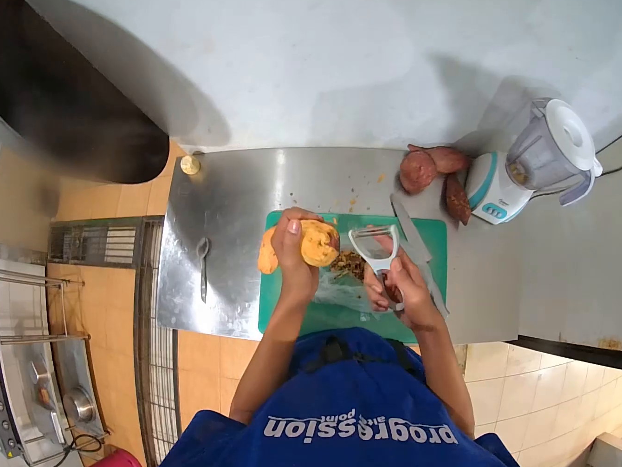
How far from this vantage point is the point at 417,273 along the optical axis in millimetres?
374

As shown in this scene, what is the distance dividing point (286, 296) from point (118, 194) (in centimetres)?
190.8

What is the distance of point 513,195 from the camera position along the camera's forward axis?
53.9 centimetres

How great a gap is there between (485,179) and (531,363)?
1505 millimetres

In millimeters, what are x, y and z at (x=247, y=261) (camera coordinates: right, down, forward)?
(-162, 69, 708)

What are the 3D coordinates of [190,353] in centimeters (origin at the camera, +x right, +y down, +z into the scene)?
(-70.2, 68.8, 144.6)

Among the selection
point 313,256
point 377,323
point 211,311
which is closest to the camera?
point 313,256

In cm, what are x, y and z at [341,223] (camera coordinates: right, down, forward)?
(7.4, -2.4, 68.5)

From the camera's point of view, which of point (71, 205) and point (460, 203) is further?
point (71, 205)

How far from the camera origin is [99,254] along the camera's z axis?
5.664ft

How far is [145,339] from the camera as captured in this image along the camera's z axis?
1.499m

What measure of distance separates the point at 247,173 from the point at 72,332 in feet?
6.597

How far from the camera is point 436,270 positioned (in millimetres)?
627

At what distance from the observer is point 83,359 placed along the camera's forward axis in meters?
1.401

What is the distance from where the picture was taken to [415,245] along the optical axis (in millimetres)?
653

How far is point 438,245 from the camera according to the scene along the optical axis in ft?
2.125

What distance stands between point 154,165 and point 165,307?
1.267ft

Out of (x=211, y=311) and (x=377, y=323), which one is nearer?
(x=377, y=323)

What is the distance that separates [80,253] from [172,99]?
7.046ft

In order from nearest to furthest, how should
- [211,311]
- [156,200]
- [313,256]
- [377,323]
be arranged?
[313,256] < [377,323] < [211,311] < [156,200]

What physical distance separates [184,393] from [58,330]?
57.05 inches

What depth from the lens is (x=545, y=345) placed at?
66.1cm
